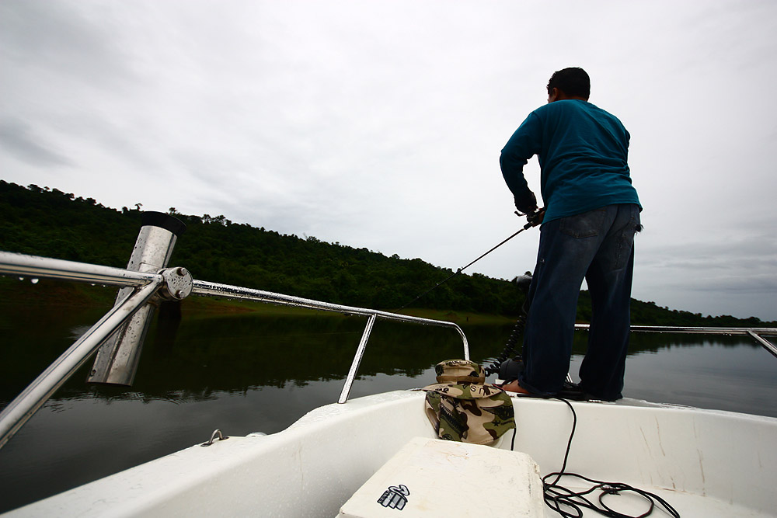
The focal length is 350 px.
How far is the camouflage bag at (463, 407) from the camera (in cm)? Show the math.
Edges: (425, 402), (512, 402)
Physical size ≈ 30.3 cm
Apparent size = 512 − 425 = 87 px
Distance from the camera = focal length × physical size ÷ apparent size = 350 × 30.3 ÷ 87 = 121.9 cm
